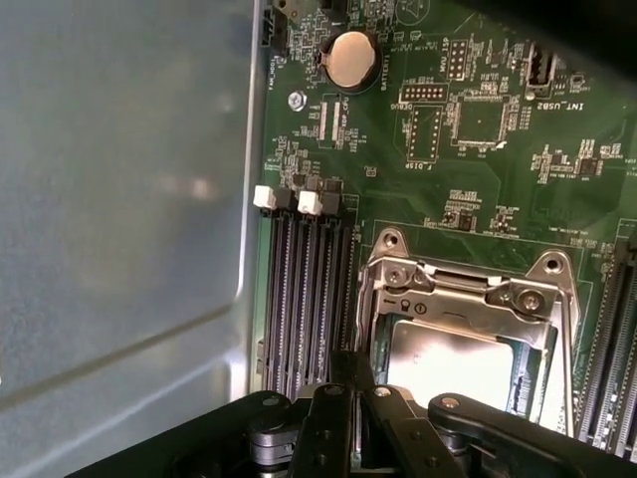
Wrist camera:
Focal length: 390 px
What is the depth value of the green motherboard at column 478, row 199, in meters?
That's 0.137m.
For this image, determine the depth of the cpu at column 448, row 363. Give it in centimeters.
About 14.1cm from the camera.
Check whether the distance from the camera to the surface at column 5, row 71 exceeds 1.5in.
Yes.
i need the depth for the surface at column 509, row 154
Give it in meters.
Depth: 0.131m.
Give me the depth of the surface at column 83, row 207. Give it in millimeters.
Looks like 107mm.
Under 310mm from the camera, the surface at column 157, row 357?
Yes.
